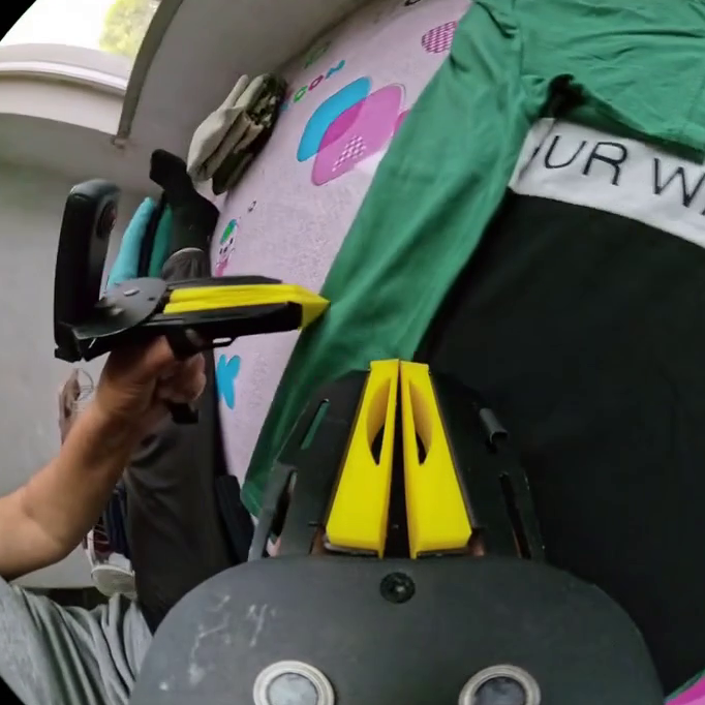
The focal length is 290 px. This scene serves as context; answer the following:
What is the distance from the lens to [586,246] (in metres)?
0.11

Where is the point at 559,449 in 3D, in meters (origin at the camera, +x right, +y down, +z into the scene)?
(0.093, 0.044, 0.105)

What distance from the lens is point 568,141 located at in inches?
4.38

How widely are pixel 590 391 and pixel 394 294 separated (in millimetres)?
125

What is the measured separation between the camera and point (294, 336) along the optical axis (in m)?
0.27

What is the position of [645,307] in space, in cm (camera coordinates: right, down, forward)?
(12.6, -2.1, 8.4)

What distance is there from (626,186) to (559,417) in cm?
12.6

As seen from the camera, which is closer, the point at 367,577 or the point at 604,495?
the point at 367,577

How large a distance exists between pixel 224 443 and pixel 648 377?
16.99 inches

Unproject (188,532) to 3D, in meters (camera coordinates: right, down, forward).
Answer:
(-0.201, 0.205, 0.278)

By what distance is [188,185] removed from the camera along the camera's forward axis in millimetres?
522

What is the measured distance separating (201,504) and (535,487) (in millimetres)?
346

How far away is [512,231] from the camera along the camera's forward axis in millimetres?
135

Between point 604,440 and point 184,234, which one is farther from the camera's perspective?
point 184,234

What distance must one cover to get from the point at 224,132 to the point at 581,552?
682 millimetres

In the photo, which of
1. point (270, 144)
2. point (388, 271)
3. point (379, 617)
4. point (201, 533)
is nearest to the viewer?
point (379, 617)

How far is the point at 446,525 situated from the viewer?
5.7 centimetres

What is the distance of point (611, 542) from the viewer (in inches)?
3.05

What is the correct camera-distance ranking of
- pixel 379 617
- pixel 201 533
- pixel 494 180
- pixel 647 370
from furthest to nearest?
1. pixel 201 533
2. pixel 494 180
3. pixel 647 370
4. pixel 379 617

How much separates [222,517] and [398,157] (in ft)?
1.31

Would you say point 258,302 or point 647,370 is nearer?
point 647,370

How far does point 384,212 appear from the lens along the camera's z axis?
0.20 m

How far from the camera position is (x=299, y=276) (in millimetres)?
281
